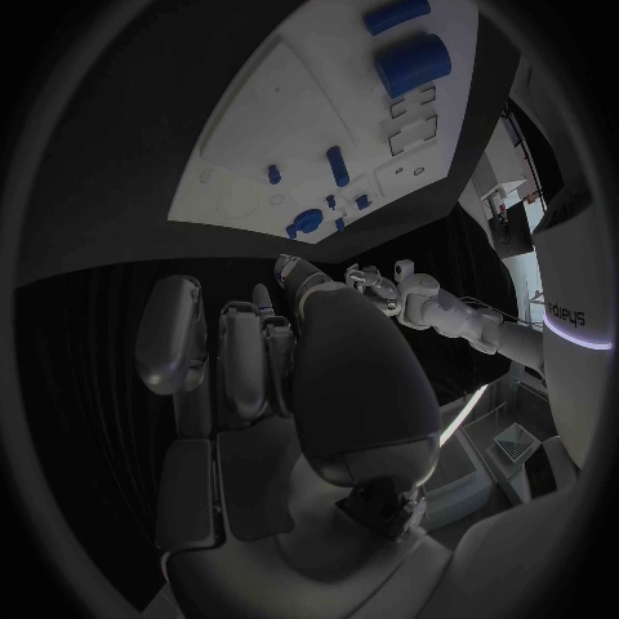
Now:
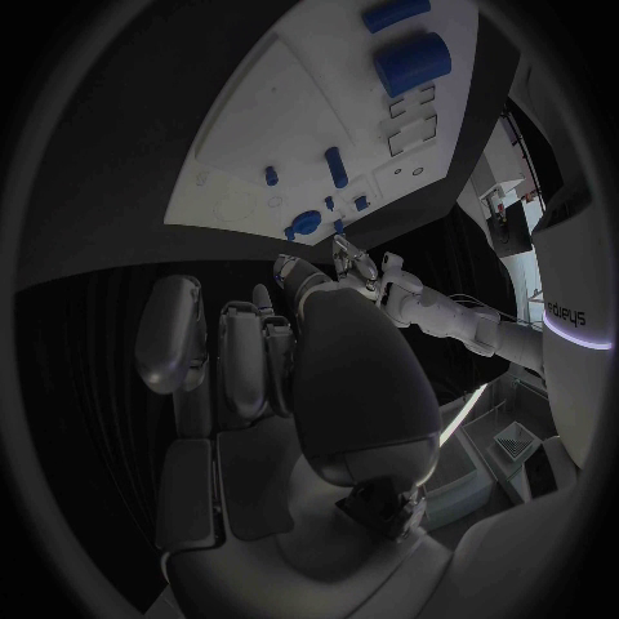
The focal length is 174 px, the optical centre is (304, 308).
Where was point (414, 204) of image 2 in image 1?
[415, 203]
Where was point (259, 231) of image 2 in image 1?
[262, 229]
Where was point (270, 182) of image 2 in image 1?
[272, 180]
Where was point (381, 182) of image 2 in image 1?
[382, 181]
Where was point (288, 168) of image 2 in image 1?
[290, 166]
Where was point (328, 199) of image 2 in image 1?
[329, 197]
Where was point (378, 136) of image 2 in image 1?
[379, 135]
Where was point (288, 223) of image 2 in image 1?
[290, 221]
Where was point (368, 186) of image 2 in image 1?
[369, 185]
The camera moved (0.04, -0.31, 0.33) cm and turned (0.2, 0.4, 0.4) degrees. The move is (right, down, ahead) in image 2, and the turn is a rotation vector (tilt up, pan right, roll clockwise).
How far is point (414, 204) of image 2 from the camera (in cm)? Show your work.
Match in image 1: (415, 203)
Lens distortion: too large to triangulate
Depth by eye ~ 41.4 cm
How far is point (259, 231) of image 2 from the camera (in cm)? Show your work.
Match in image 1: (262, 229)
Lens distortion: too large to triangulate
Depth by eye ~ 31.6 cm
